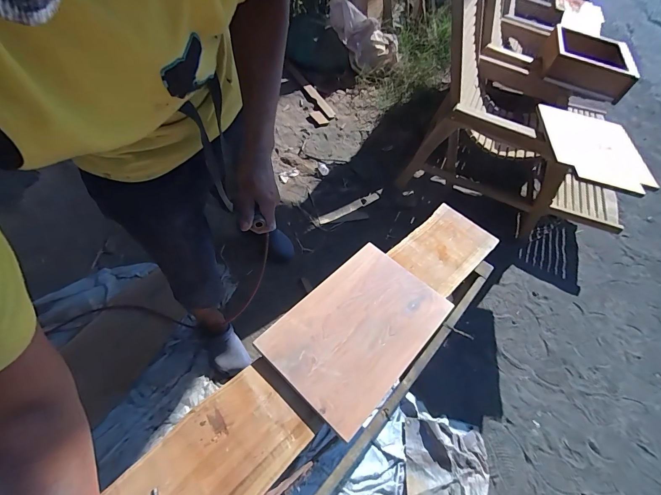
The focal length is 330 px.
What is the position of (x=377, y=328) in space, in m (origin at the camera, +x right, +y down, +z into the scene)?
(0.113, 0.194, 0.786)

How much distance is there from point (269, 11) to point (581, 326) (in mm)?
1582

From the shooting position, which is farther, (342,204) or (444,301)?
(342,204)

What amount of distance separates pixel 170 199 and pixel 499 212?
1.588 metres

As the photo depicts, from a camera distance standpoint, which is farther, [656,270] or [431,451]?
[656,270]

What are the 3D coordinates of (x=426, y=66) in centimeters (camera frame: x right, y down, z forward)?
(69.1, -130.5, 236.7)

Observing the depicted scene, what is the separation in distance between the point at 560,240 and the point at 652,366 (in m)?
0.626

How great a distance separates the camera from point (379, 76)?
2.238m

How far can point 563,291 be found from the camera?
145.1 centimetres

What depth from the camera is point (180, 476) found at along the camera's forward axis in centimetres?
58.8

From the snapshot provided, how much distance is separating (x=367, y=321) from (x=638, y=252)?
66.38 inches

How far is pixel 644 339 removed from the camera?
1334 mm

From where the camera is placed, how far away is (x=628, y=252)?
5.430 feet

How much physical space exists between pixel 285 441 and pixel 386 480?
0.529 m

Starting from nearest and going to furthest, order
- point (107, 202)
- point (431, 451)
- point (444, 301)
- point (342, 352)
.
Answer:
point (107, 202) → point (342, 352) → point (444, 301) → point (431, 451)

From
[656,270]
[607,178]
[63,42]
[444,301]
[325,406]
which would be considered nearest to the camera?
[63,42]

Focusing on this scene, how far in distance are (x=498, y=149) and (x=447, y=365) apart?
0.962 meters

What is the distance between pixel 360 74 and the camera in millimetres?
2227

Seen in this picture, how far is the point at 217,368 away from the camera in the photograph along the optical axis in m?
1.093

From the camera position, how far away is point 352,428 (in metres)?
0.648

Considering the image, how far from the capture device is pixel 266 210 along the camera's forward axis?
0.574 metres

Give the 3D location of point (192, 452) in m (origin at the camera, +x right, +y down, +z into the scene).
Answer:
(-0.256, 0.381, 0.614)

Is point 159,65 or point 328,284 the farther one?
point 328,284
